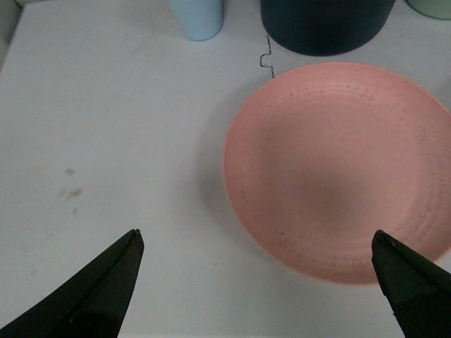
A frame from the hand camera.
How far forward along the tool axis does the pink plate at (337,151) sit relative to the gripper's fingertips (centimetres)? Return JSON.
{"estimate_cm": 19.0}
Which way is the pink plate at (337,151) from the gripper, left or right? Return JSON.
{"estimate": "right"}
